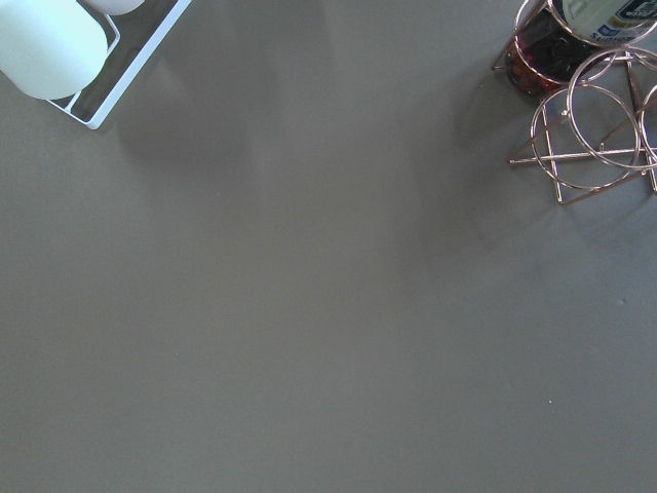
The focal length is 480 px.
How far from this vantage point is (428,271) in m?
0.416

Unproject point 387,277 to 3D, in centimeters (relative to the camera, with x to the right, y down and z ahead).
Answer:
(5.1, 2.5, 41.5)

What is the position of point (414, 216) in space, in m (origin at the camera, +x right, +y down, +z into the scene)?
(0.075, -0.029, 0.422)

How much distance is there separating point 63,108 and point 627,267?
20.37 inches

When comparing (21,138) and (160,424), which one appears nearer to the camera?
(160,424)

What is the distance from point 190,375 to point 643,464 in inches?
15.28

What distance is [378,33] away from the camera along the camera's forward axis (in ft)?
1.450

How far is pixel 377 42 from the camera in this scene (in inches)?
17.36

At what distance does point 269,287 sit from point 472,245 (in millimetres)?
181

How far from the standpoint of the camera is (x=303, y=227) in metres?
0.420

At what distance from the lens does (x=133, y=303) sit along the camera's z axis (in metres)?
0.411

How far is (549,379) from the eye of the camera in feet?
1.332

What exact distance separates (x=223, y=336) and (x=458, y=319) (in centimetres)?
20.2

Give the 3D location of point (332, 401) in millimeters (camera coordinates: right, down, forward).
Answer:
(3, 128, 403)

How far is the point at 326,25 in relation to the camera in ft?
1.452

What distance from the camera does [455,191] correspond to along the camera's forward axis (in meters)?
0.425

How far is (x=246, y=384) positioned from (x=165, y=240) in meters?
0.143

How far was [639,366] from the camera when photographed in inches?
16.05

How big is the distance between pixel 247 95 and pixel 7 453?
36.9 cm

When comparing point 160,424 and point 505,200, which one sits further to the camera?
point 505,200

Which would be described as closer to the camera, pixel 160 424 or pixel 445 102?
pixel 160 424
